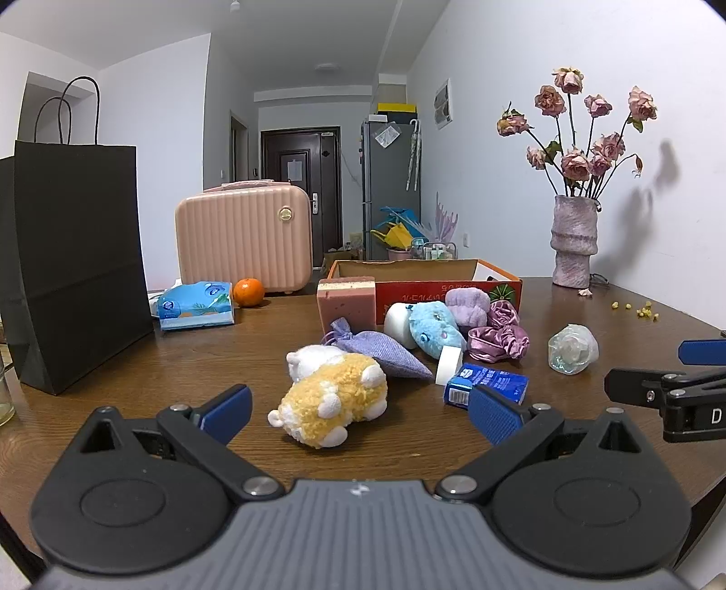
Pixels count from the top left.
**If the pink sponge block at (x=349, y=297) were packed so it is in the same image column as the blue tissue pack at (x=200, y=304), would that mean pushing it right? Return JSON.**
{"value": "no"}

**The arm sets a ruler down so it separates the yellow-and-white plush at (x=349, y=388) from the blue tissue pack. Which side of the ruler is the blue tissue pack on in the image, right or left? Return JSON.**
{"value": "left"}

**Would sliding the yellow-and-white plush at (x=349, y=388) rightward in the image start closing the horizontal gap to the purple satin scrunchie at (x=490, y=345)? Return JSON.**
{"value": "yes"}

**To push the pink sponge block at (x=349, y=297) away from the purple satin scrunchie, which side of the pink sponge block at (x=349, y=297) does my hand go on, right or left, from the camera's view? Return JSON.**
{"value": "right"}

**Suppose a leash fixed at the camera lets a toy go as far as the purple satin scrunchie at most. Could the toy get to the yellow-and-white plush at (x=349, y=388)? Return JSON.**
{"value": "yes"}

